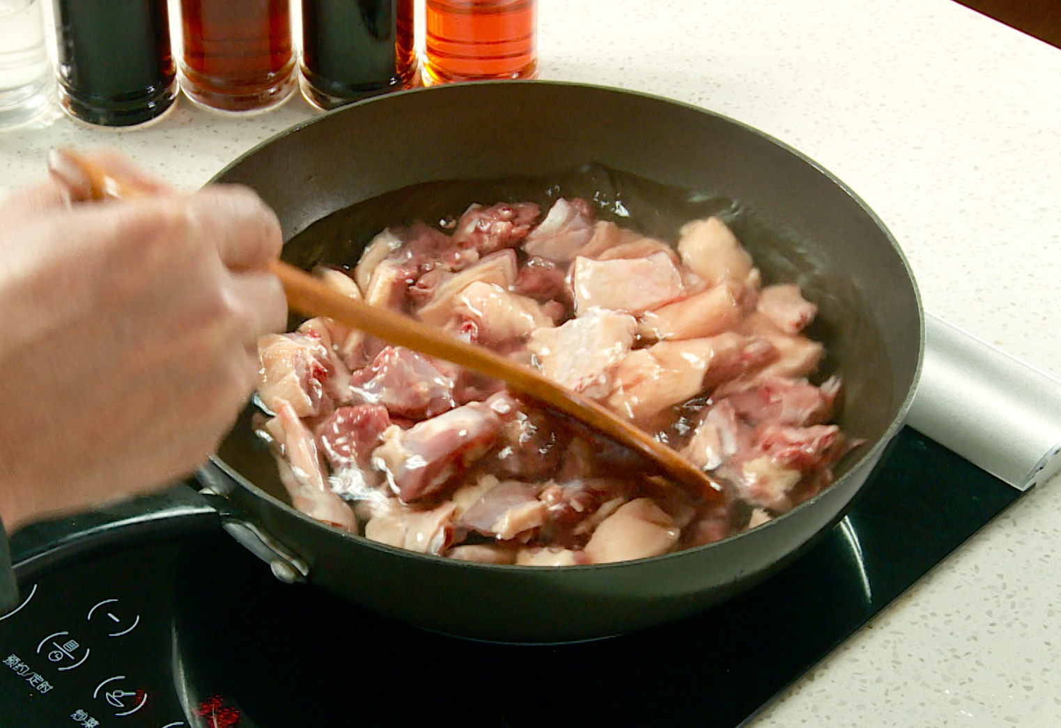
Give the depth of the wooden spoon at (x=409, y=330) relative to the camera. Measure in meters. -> Looks like 0.650 m.
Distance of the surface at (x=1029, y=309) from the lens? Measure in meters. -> Looks like 0.791 m.
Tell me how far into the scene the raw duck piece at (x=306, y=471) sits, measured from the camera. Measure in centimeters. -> 68.9 cm, roughly.
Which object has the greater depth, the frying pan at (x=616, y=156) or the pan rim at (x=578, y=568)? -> the frying pan
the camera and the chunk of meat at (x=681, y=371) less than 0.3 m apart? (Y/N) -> N
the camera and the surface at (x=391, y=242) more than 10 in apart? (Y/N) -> Y
